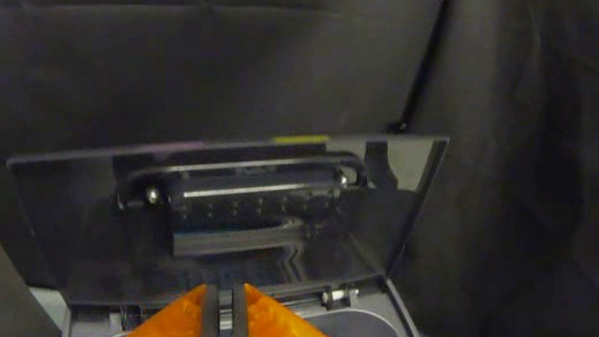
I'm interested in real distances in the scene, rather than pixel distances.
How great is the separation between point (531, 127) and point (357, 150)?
61.4 cm

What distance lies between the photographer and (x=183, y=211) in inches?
10.53

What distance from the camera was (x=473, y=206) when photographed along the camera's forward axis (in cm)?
85.8

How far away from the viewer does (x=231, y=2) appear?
1.935 ft

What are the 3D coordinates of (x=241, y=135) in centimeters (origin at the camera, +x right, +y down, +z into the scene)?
(-11.8, -7.8, 77.3)

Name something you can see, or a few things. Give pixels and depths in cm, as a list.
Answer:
- small washing machine (382, 334): 39.8 cm

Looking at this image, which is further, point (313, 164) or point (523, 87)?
point (523, 87)

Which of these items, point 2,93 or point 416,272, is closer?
point 2,93

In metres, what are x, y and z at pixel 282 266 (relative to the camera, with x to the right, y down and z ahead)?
(-0.013, 0.108, 0.355)

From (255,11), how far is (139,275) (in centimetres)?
54.2

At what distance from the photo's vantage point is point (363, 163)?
31.6 cm

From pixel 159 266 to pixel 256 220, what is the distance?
3.82 inches

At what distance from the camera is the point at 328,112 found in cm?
83.4

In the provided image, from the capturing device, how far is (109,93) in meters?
0.59

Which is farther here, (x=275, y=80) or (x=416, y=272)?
(x=416, y=272)

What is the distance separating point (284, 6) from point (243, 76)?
0.17 metres

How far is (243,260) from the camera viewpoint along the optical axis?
32.7 centimetres

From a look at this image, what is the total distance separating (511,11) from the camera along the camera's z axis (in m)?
0.66
